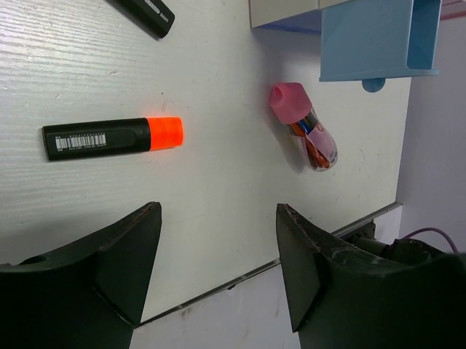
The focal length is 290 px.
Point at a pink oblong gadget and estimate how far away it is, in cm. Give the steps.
Position in the image: (290, 102)
Endpoints: (291, 133), (316, 117)
Apparent size = sqrt((316 - 291)**2 + (133 - 117)**2) = 30 px
Real size ~ 3.5 cm
Distance = focal length * real size / apparent size = 290 * 3.5 / 30 = 33.8 cm
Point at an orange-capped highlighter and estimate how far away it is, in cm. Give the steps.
Position in the image: (112, 137)
Endpoints: (44, 143), (183, 131)
Apparent size = sqrt((183 - 44)**2 + (143 - 131)**2) = 140 px
Real size ~ 10.5 cm
Distance = focal length * real size / apparent size = 290 * 10.5 / 140 = 21.8 cm
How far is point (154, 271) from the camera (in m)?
0.273
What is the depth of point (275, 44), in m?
0.334
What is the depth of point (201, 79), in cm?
27.4
